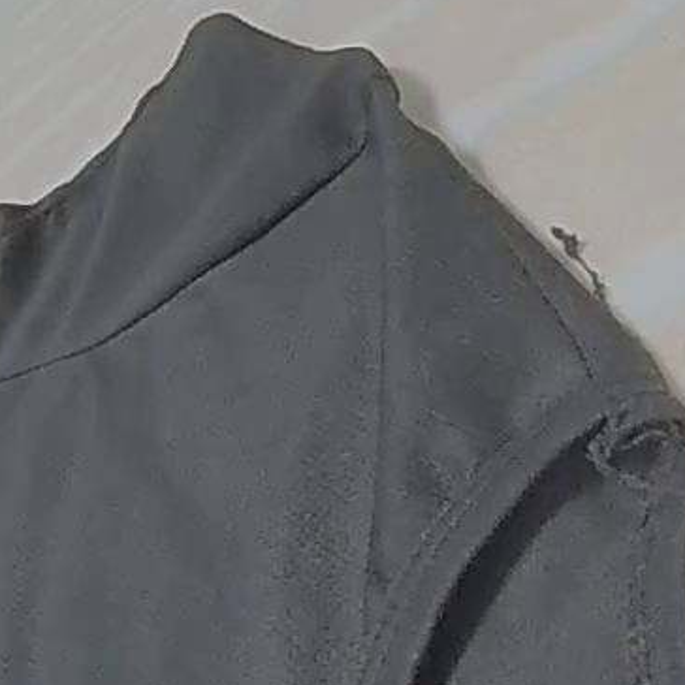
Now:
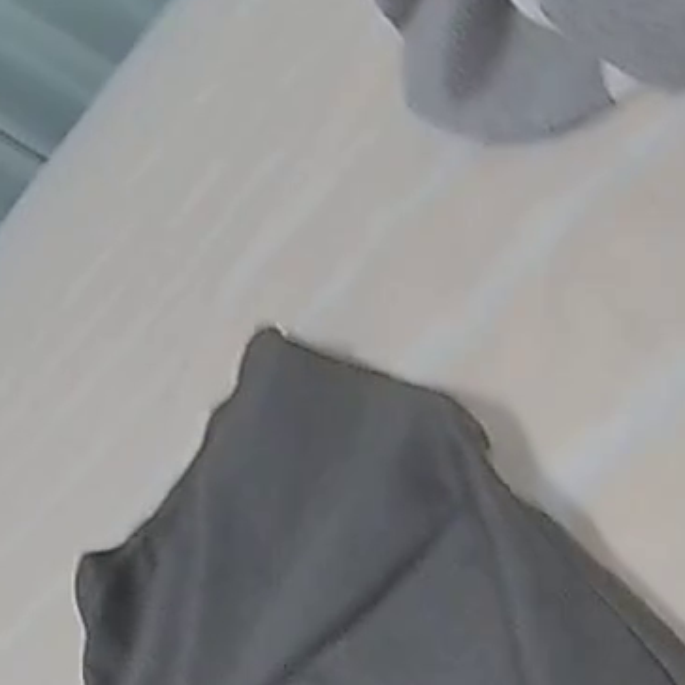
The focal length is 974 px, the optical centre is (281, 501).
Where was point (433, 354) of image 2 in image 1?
[366, 38]
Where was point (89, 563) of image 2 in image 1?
[0, 216]
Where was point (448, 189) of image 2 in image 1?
out of view
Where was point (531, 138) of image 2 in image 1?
out of view
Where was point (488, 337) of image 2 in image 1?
[419, 26]
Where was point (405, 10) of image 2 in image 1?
out of view
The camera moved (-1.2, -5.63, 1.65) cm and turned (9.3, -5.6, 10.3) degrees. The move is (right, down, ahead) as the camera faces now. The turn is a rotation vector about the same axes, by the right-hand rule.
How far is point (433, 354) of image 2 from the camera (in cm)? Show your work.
Same point in image 1: (366, 38)
Lens distortion: too large to triangulate
Depth ≈ 28.3 cm
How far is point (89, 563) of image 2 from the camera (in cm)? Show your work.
Same point in image 1: (0, 216)
Lens distortion: too large to triangulate
Depth ≈ 37.3 cm
